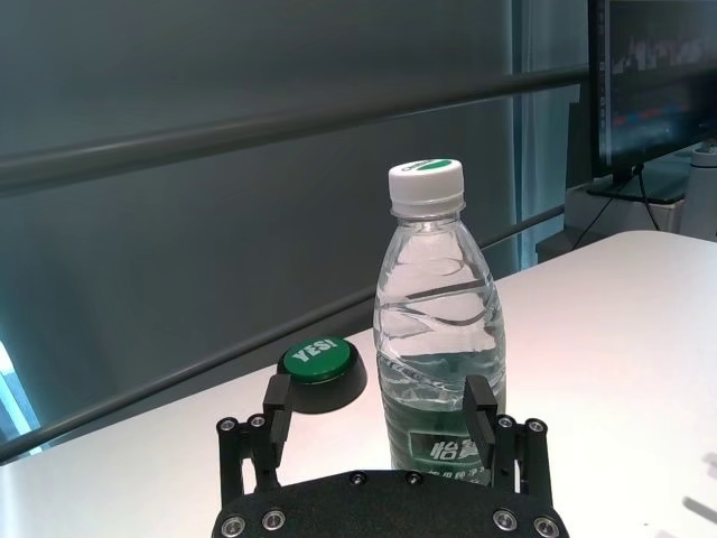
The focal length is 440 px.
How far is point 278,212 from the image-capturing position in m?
0.990

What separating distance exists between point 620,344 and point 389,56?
890 mm

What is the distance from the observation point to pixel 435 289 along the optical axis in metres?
0.187

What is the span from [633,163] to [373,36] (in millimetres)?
665

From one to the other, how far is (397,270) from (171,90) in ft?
2.583

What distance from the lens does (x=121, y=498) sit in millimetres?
336

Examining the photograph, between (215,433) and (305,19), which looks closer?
(215,433)

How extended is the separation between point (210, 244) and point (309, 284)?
0.267 meters

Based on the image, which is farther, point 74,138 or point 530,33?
point 530,33

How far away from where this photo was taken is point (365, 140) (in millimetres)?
1077

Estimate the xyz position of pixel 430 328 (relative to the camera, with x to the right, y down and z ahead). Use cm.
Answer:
(3.3, 2.6, 18.8)

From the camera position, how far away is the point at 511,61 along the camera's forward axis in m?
1.317

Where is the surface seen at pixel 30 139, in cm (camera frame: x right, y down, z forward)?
(-53.3, -21.2, 71.5)

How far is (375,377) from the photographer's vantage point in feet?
1.420

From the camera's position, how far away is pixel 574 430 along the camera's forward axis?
336 mm

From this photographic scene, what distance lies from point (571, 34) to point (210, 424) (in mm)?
1647

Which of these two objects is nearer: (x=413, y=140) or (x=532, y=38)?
(x=413, y=140)

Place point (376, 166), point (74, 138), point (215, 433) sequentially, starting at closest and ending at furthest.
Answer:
point (215, 433) < point (74, 138) < point (376, 166)

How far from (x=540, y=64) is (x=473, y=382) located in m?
1.517

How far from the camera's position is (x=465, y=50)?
1.204m

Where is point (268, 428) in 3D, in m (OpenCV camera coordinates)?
(-0.029, 0.053, 0.146)

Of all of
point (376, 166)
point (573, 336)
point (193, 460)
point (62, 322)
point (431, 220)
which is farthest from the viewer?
point (376, 166)

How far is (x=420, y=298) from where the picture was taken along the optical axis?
18.9 cm
